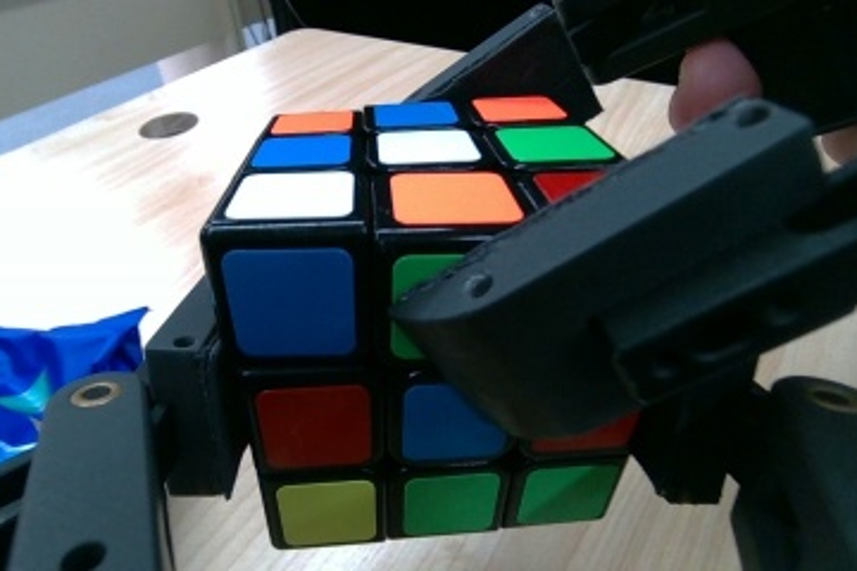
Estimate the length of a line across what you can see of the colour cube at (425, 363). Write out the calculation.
Physical span ≈ 7.5 cm
Edge pixels: (402, 103), (441, 534)
Apparent span = √((441 - 402)² + (534 - 103)²) = 433 px
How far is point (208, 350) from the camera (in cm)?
7.1
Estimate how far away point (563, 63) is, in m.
0.102
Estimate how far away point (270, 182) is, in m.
0.072
